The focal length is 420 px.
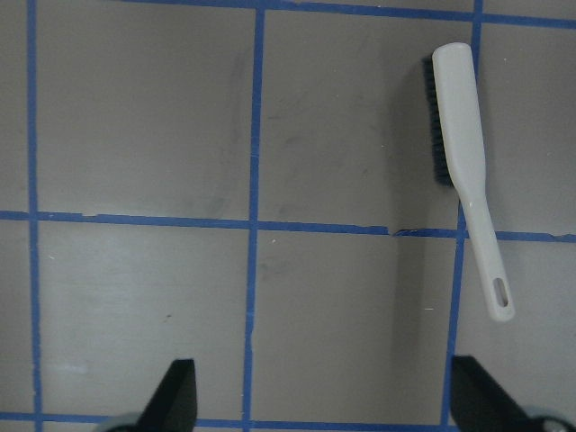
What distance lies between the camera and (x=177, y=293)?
47.9cm

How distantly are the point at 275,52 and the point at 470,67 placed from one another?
204mm

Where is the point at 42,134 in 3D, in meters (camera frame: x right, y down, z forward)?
(-0.276, -0.087, 0.456)

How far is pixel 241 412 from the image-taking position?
1.622 feet

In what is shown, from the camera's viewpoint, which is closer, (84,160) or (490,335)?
(84,160)

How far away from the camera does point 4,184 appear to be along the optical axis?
0.460 m

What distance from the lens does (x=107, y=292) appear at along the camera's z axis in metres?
0.476

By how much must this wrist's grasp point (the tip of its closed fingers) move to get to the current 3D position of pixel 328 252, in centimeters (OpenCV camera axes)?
(3.0, -1.5, 32.0)

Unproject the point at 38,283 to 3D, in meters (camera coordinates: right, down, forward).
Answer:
(-0.291, 0.081, 0.473)

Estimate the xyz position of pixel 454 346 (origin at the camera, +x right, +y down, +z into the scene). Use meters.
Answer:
(0.192, 0.159, 0.494)

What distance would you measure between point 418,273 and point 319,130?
20.1 cm

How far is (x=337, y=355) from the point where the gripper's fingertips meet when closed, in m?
0.351

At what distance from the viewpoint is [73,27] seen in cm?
44.5

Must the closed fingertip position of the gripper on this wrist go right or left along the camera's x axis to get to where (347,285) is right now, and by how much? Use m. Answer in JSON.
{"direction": "right", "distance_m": 0.052}

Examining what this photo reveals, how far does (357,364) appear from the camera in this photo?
19.41 inches

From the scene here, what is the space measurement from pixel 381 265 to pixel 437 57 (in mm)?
232

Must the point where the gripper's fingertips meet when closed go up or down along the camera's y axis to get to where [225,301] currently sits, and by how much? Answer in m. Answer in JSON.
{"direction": "down", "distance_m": 0.043}

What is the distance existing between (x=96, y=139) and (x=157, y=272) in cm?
16.3

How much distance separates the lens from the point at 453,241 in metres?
0.482

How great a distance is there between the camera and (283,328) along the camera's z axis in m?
0.486

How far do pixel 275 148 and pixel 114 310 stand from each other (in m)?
0.262

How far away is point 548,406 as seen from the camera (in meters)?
0.505

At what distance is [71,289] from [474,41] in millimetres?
533

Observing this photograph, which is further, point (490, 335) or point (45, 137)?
point (490, 335)
